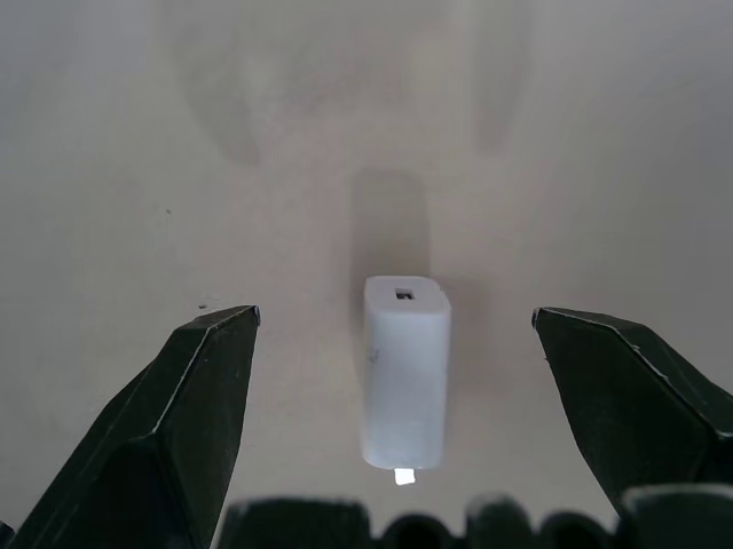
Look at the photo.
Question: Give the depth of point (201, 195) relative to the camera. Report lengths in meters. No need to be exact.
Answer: 0.15 m.

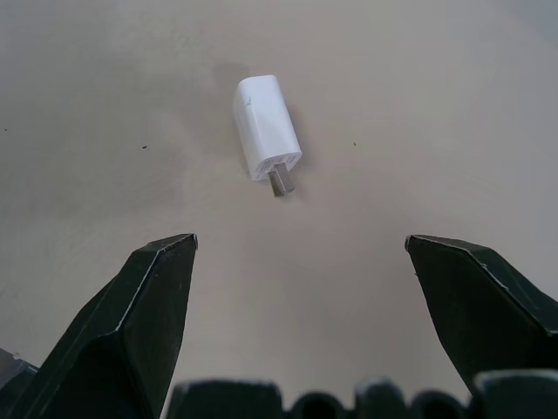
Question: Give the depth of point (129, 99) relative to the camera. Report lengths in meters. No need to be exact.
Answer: 0.21 m.

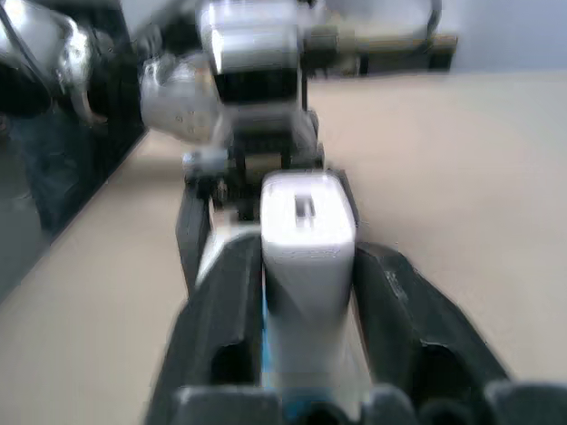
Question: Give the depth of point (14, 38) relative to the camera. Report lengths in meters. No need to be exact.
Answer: 0.25 m.

